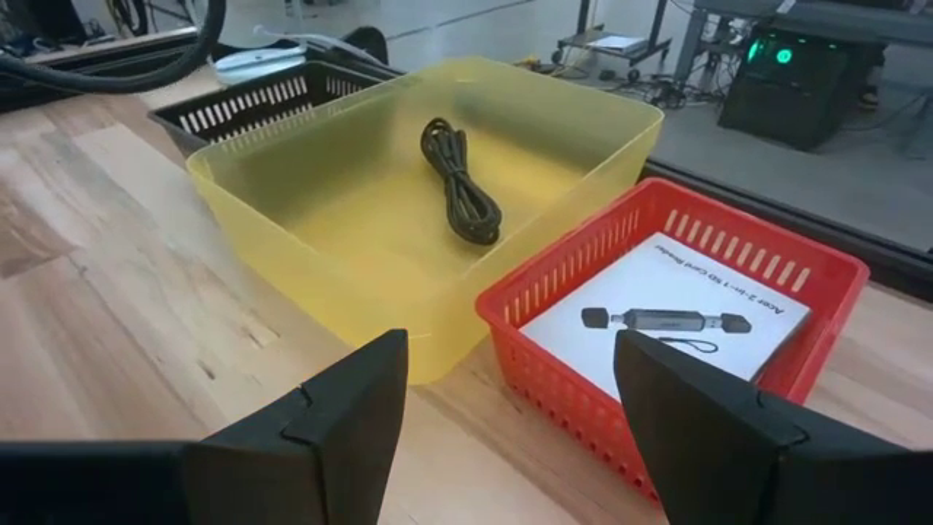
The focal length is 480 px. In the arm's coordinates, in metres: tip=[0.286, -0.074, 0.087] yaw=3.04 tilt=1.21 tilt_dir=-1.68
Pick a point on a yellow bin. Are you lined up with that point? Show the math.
Yellow bin: at (293, 191)
Where the gripper would land, going straight down: below the image
Gap right in the image ≈ -0.131 m
Gap up in the image ≈ 0.211 m
Image right, in the arm's axes = (cos(yaw), sin(yaw)) = (cos(3.04), sin(3.04)) = (-0.995, 0.101)
Image up, in the arm's axes = (-sin(yaw), cos(yaw)) = (-0.101, -0.995)
Move = gap right * image right + gap up * image up = -0.131 * (-0.995, 0.101) + 0.211 * (-0.101, -0.995) = (0.109, -0.223) m
Goal = tip + move = (0.286, -0.074) + (0.109, -0.223) = (0.395, -0.297) m
Distance to move = sqrt(0.109^2 + (-0.223)^2) = 0.248 m
Lined up (within 0.02 m)? 0.248 >= 0.02, so no
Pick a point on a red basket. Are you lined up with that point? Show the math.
Red basket: at (758, 254)
Where the gripper would land, going straight down: below the image
Gap right in the image ≈ 0.143 m
Gap up in the image ≈ 0.120 m
Image right, in the arm's axes = (cos(yaw), sin(yaw)) = (cos(3.04), sin(3.04)) = (-0.995, 0.101)
Image up, in the arm's axes = (-sin(yaw), cos(yaw)) = (-0.101, -0.995)
Move = gap right * image right + gap up * image up = 0.143 * (-0.995, 0.101) + 0.120 * (-0.101, -0.995) = (-0.154, -0.105) m
Goal = tip + move = (0.286, -0.074) + (-0.154, -0.105) = (0.132, -0.179) m
Distance to move = sqrt((-0.154)^2 + (-0.105)^2) = 0.186 m
Lined up (within 0.02 m)? 0.186 >= 0.02, so no
